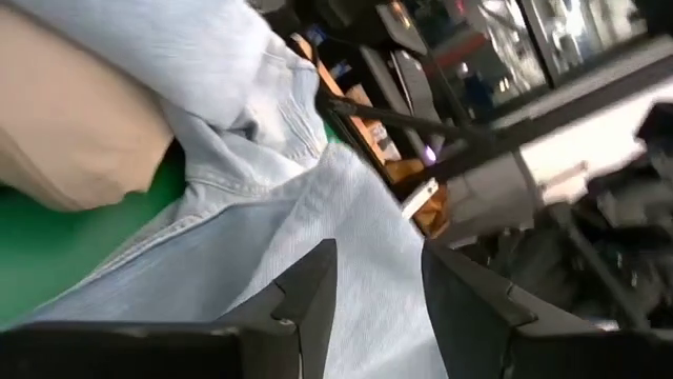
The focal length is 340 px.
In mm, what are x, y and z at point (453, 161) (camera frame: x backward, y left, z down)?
(-612, -206, -57)

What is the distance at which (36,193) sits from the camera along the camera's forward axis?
0.543 ft

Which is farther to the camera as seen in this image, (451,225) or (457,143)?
(451,225)

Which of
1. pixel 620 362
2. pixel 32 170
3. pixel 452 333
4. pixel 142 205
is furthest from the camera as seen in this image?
pixel 142 205

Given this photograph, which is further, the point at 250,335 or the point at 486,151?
the point at 486,151

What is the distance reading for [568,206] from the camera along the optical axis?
8.86 inches

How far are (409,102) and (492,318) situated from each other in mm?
936

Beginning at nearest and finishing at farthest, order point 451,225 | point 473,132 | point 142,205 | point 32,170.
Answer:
1. point 32,170
2. point 142,205
3. point 473,132
4. point 451,225

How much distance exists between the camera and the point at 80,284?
0.20 metres

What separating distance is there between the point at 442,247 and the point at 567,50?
12.197 feet

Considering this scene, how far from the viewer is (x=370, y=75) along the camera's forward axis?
0.86 metres

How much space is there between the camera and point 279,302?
0.06 metres

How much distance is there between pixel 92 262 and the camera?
213 mm

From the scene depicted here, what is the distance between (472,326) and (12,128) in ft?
0.62

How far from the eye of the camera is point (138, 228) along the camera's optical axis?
0.806ft

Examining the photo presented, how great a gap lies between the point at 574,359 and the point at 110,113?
222mm

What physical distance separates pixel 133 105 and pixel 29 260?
10.4cm

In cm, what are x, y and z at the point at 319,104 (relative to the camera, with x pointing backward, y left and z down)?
(-59.6, 3.5, -15.5)

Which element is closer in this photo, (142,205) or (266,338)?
(266,338)

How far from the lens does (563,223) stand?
21.7 centimetres

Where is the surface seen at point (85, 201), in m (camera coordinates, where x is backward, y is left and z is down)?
(-0.179, 0.134, 0.004)

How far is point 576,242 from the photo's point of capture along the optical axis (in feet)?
0.66

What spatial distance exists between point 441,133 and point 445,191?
35.50 inches
